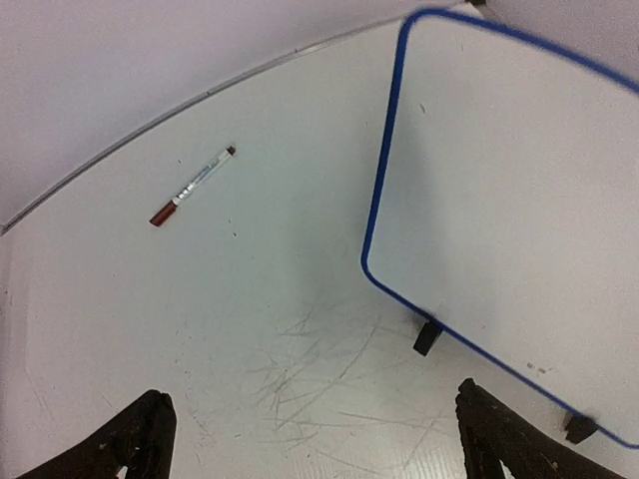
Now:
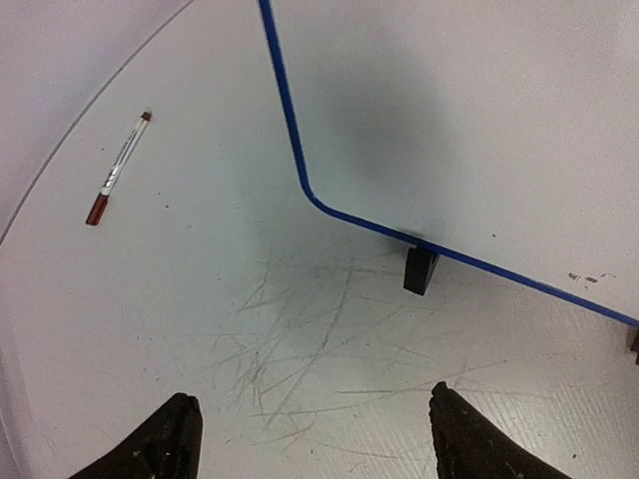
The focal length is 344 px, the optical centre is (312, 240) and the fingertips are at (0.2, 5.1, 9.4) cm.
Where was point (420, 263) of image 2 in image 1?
[431, 333]
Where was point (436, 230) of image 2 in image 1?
[446, 314]
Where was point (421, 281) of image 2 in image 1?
[427, 346]
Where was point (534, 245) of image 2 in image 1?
[509, 339]
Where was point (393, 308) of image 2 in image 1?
[400, 361]
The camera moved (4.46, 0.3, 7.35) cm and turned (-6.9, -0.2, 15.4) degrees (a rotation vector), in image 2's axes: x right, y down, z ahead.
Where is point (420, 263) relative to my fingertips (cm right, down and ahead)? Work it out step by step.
In image 1: (431, 333)
Lens distortion: too large to triangulate
Depth ≈ 17.8 cm
Right of the camera ≈ 5.8 cm
Down from the camera ≈ 1.2 cm
Offset = (right, down, depth) - fingertips = (5.8, 1.2, 17.8) - (0.2, 5.1, 9.4) = (5.6, -3.9, 8.4) cm
Between the fingers? no
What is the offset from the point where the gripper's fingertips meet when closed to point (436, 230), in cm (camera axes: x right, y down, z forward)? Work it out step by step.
In image 1: (446, 314)
Lens distortion: too large to triangulate
Depth ≈ 16.9 cm
Right of the camera ≈ 6.4 cm
Down from the camera ≈ -0.6 cm
Offset = (right, down, depth) - fingertips = (6.4, -0.6, 16.9) - (0.2, 5.1, 9.4) = (6.2, -5.7, 7.5) cm
Between the fingers? no
